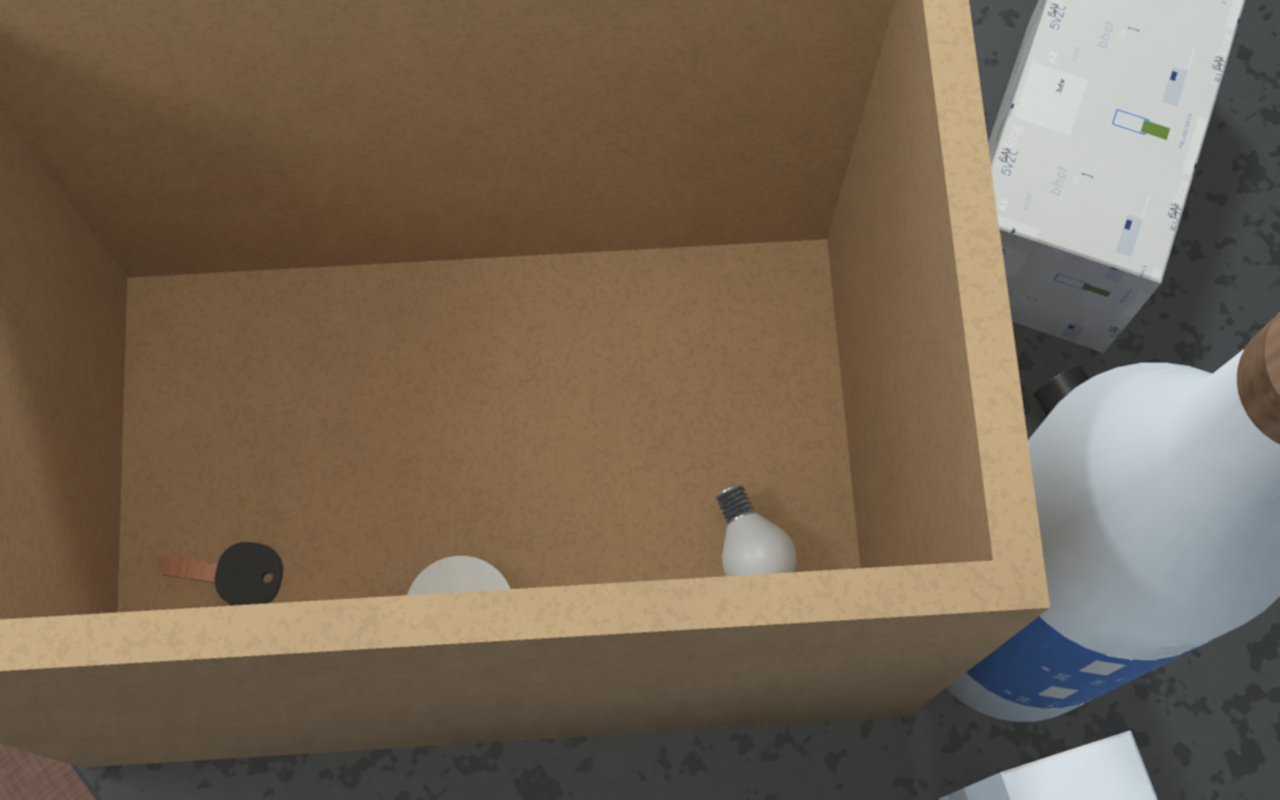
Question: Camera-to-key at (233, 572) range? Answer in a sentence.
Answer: The depth at the key at (233, 572) is 63.2 cm.

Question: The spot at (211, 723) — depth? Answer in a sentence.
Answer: In this image, the depth of the spot at (211, 723) is roughly 52.3 cm.

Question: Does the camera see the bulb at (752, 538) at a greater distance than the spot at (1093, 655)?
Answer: Yes.

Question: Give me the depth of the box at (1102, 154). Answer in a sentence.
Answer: From the lens, the box at (1102, 154) is about 60.7 cm away.

